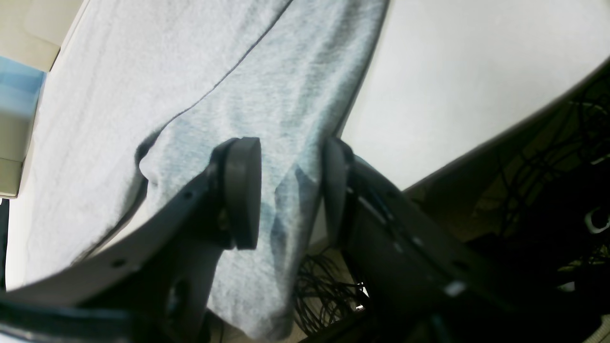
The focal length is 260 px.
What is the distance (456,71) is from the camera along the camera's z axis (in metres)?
0.10

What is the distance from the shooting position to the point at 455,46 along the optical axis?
106mm
